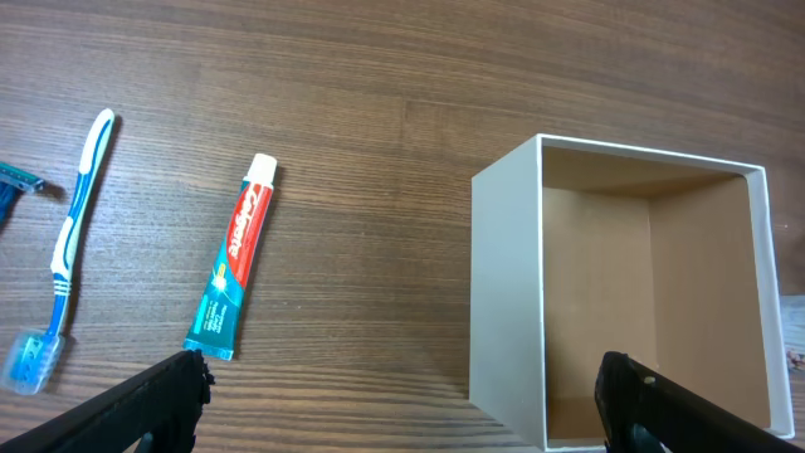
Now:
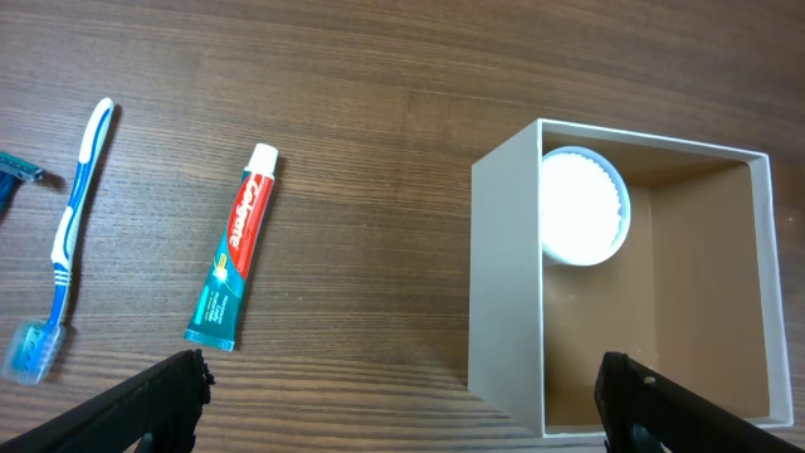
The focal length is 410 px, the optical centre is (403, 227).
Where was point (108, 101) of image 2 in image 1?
[109, 112]
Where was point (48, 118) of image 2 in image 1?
[49, 129]
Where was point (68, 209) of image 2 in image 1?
[68, 219]
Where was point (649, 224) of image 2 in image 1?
[648, 234]
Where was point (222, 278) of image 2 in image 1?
[221, 287]
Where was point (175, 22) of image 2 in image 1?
[175, 34]
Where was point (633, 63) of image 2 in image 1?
[628, 72]
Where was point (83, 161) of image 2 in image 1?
[84, 172]
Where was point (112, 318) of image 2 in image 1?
[111, 328]
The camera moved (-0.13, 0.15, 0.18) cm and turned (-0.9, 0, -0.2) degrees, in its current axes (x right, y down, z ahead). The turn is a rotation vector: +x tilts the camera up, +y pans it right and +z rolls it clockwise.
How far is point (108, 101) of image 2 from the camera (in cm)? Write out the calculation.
In image 1: (109, 112)
Lens distortion: small
With the camera's turn undone = (109, 112) rotated by (0.9, 0, 0.2) degrees = (108, 104)
Parallax in y = 104 − 101 = 3 px, too small to triangulate
Estimated depth ≈ 28.1 cm
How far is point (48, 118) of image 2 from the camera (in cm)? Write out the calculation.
In image 1: (49, 129)
Lens distortion: small
With the camera's turn undone = (49, 129) rotated by (0.9, 0, 0.2) degrees = (48, 121)
Parallax in y = 121 − 118 = 3 px, too small to triangulate
Estimated depth ≈ 27.7 cm
